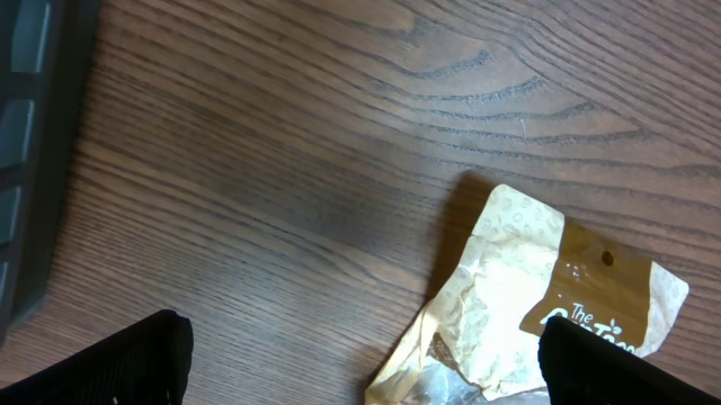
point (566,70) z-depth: 182 mm.
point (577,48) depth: 179 mm.
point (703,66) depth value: 182 mm.
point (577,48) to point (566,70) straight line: 11 mm.
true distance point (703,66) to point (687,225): 86 mm.
